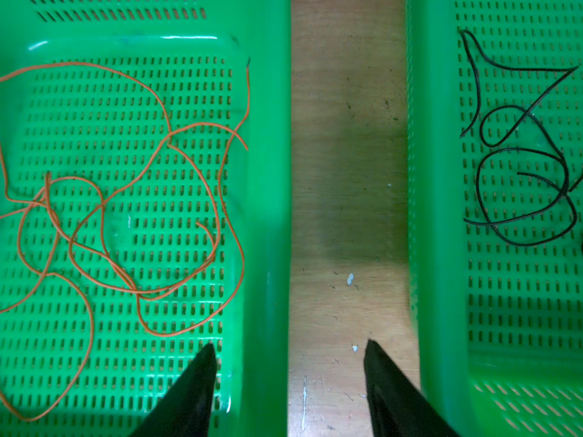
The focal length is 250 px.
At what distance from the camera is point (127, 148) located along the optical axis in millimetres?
192

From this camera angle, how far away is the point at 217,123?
19.2 cm

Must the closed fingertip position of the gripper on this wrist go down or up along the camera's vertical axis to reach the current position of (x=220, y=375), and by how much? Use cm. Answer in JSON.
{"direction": "down", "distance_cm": 5.3}

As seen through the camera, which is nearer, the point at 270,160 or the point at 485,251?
the point at 270,160

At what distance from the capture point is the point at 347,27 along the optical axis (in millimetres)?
210

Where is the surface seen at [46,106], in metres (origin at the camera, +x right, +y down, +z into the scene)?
(-0.202, -0.086, 0.194)

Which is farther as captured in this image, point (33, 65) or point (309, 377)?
point (33, 65)

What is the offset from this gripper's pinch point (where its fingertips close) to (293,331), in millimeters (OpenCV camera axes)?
(3, 26, 82)

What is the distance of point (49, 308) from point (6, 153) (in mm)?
119

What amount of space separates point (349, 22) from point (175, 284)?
244 millimetres

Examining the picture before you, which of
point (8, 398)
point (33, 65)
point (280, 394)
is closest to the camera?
point (280, 394)

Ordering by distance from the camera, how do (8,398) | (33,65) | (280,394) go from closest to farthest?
(280,394), (8,398), (33,65)

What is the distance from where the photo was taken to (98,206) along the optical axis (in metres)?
0.182

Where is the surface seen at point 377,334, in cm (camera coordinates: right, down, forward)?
(6.1, 7.7, 17.7)

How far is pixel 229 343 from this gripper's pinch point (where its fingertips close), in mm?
94

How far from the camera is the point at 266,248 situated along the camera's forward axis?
0.089 metres

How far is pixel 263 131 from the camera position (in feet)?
0.310

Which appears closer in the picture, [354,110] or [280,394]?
[280,394]

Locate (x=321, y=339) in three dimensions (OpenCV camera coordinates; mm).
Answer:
(21, 81, 177)

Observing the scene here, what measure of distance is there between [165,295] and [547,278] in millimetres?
269

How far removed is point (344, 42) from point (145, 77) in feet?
0.554

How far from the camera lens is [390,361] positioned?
0.273 feet

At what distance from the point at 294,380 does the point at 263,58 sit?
0.602 ft

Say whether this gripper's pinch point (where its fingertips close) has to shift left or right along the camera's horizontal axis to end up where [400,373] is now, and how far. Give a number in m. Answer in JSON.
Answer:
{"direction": "right", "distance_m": 0.037}

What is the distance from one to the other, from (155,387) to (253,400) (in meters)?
0.129

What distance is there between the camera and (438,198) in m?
0.090

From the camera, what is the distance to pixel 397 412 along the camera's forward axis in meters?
0.071
